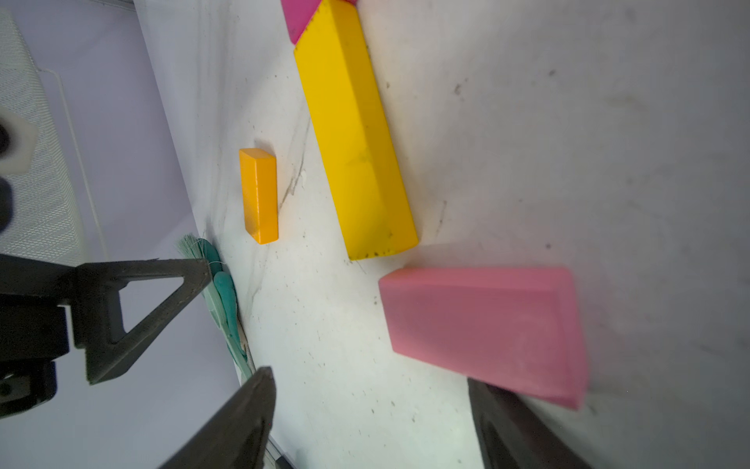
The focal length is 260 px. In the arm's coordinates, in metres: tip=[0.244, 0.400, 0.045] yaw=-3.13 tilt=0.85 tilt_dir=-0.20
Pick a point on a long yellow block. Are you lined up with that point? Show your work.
Long yellow block: pixel (352, 129)
Spot straight below the gripper: (401, 356)
Gap right in the picture ≈ -0.027 m
Gap up in the picture ≈ 0.080 m
Picture right, in the arm's axes = (cos(yaw), sin(yaw)) = (cos(-3.13), sin(-3.13)) = (-1.000, -0.012)
Picture up, in the arm's axes = (-sin(yaw), cos(yaw)) = (0.012, -1.000)
Move = gap right × picture right + gap up × picture up = -0.027 × (-1.000, -0.012) + 0.080 × (0.012, -1.000) = (0.028, -0.080) m
Target = tip + move = (0.244, 0.400) + (0.028, -0.080) = (0.272, 0.320) m
Distance to move = √(0.028² + (-0.080)²) = 0.085 m
Lined up (within 0.02 m)? 0.085 ≥ 0.02, so no
